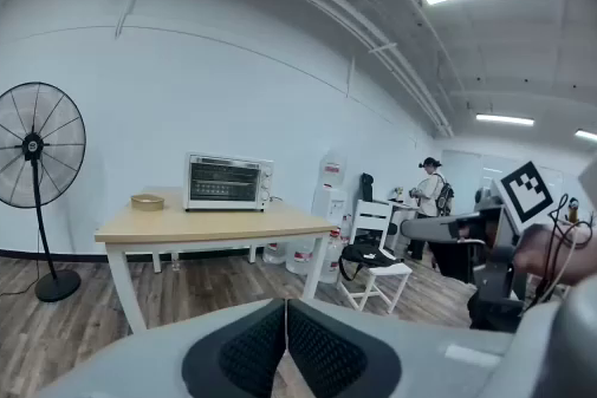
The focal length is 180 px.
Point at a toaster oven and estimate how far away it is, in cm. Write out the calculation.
Pixel: (227, 182)
Edge pixels: (185, 181), (270, 187)
Span in the image = √((270 - 185)² + (187 - 181)²) = 85 px
True span ≈ 41.0 cm
Distance from the camera = focal length · true span / span in the image = 180 · 41.0 / 85 = 86.8 cm
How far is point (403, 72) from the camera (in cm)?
202.4
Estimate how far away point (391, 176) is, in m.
3.11
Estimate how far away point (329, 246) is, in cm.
161.2
